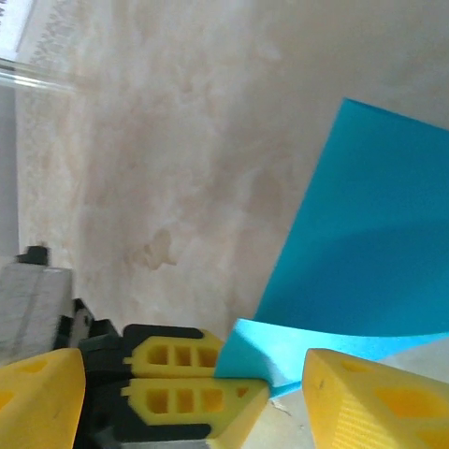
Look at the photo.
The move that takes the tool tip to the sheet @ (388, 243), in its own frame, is 6.6 centimetres to the right, 1.4 centimetres up and 4.0 centimetres forward.
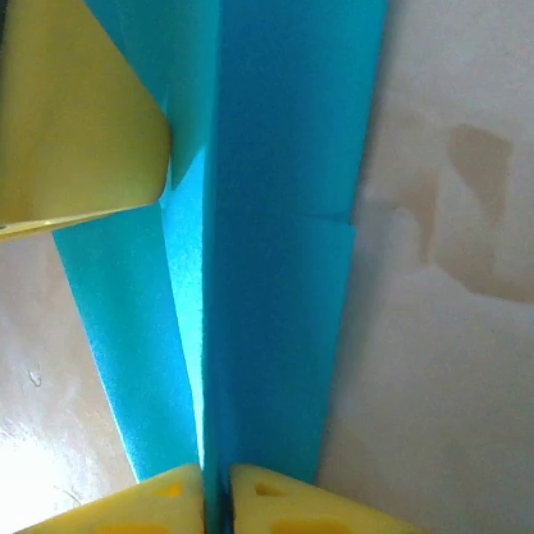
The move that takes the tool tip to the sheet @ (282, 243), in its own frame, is 1.1 centimetres to the right, 4.2 centimetres up and 1.6 centimetres forward.
